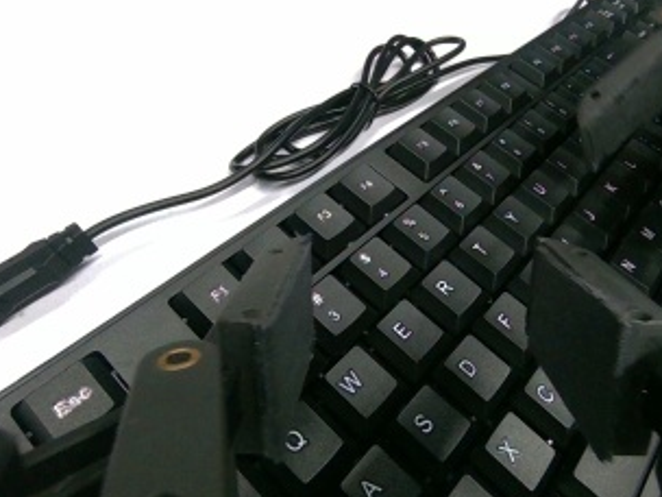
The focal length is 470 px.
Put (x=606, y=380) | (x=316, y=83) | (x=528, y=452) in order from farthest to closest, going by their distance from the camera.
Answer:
(x=316, y=83)
(x=528, y=452)
(x=606, y=380)

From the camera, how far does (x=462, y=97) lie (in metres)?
0.18

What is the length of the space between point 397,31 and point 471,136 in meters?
0.11

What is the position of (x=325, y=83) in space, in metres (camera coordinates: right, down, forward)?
(-0.002, -0.075, 0.215)

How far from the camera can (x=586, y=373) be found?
7.3 centimetres

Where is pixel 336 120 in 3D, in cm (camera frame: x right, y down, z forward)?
(0.3, -5.2, 19.3)

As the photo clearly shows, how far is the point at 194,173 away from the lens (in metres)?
0.18

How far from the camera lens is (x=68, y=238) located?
0.471 ft

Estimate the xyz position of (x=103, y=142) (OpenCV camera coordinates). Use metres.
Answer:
(-0.083, -0.039, 0.183)

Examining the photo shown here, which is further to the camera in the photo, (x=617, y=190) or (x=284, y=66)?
(x=284, y=66)

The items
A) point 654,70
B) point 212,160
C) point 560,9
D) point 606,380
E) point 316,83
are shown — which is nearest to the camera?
point 606,380

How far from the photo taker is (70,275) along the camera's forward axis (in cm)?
15.0

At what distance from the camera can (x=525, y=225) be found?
0.15 meters

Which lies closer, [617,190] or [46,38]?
[617,190]

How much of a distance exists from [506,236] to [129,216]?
11.8cm

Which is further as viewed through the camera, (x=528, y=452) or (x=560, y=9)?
(x=560, y=9)

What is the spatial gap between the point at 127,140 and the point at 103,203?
1.24 inches

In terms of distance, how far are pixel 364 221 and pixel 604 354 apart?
0.289 feet

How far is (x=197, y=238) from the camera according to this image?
0.16 meters

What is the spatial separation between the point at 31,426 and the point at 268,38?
7.52 inches

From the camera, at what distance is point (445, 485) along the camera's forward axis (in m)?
0.11

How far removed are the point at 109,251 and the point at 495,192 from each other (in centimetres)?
12.6

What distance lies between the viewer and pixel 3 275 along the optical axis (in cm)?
13.7
